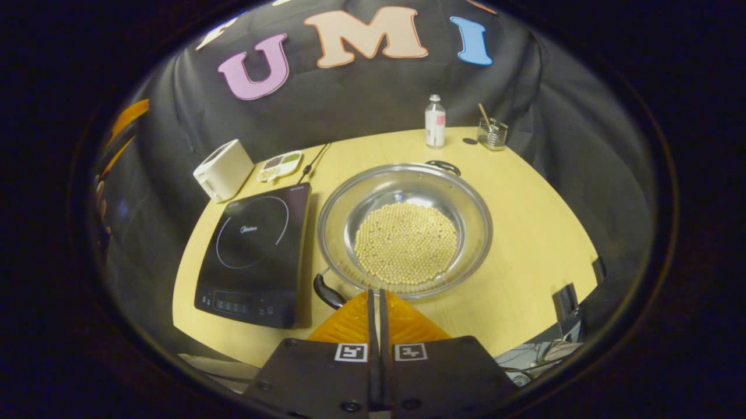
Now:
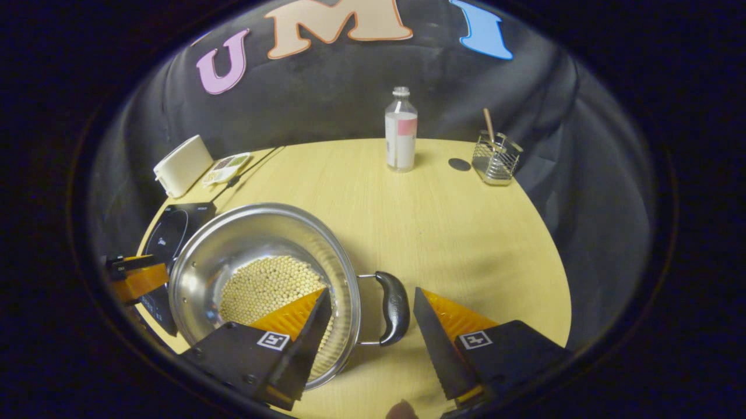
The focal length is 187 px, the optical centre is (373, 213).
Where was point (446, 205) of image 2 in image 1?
[474, 164]
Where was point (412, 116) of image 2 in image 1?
[442, 113]
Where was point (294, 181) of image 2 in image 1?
[365, 163]
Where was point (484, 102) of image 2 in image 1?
[476, 97]
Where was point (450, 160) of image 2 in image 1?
[463, 139]
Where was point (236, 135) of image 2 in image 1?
[279, 137]
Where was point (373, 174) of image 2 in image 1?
[422, 152]
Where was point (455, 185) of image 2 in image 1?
[473, 153]
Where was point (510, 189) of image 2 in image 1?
[506, 152]
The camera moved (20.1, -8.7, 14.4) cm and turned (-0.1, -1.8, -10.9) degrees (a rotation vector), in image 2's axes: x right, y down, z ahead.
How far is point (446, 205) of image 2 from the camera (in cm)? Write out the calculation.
In image 1: (474, 164)
Lens distortion: too large to triangulate
Estimated depth ≈ 30.9 cm
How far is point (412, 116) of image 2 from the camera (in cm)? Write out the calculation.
In image 1: (442, 113)
Lens distortion: too large to triangulate
Estimated depth ≈ 28.7 cm
